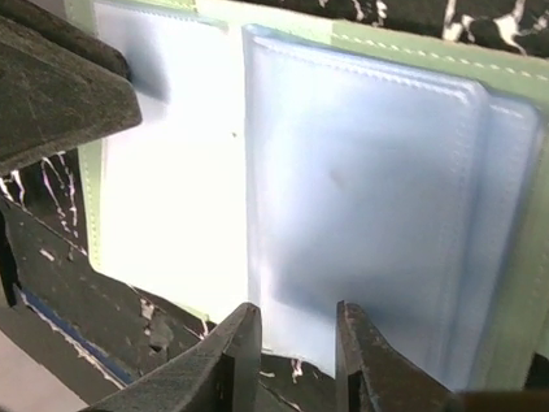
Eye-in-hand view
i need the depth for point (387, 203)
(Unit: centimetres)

12.9 centimetres

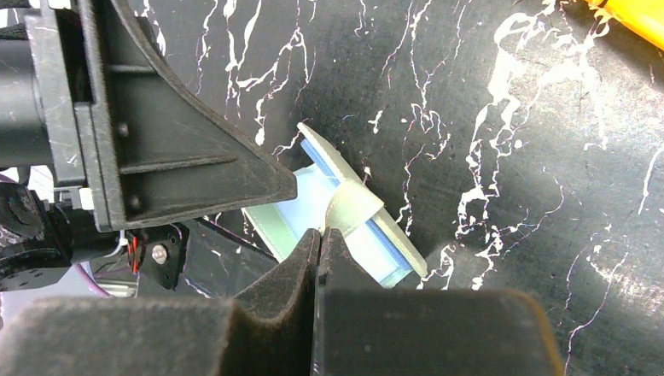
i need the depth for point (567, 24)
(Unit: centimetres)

19.9 centimetres

